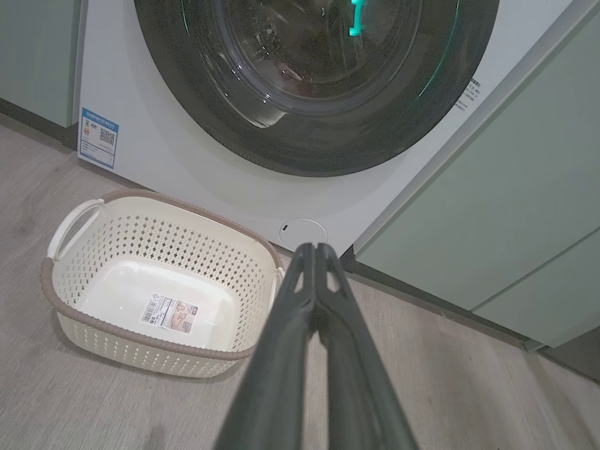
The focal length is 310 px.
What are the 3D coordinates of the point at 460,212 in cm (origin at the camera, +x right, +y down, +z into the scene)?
(33.9, -2.6, 62.1)

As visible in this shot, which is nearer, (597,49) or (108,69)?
(597,49)

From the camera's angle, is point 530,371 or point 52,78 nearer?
point 52,78

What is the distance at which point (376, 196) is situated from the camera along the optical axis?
2.005 ft

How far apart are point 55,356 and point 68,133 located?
1.493 feet

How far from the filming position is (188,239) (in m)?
0.566

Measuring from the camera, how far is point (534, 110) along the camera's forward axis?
0.466m

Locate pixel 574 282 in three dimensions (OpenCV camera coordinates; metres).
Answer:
(0.719, 0.154, 0.737)

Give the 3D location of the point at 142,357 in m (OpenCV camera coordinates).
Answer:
(-0.206, 0.174, 0.418)

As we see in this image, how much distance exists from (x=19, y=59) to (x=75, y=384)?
1.757ft

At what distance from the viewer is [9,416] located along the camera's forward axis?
0.376 m

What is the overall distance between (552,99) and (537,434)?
876 mm

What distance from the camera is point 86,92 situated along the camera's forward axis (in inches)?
21.46

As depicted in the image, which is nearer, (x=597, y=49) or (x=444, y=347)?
(x=597, y=49)

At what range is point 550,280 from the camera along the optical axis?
2.437ft

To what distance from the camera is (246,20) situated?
1.544 ft

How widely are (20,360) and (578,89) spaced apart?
90.5 centimetres

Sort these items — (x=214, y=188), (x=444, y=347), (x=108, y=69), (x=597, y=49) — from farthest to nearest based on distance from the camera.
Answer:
(x=444, y=347)
(x=214, y=188)
(x=108, y=69)
(x=597, y=49)

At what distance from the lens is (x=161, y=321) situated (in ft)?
1.712

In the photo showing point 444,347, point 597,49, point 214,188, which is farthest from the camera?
point 444,347

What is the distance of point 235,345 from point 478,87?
57.7cm

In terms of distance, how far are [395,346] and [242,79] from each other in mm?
674

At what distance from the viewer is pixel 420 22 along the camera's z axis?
405 millimetres
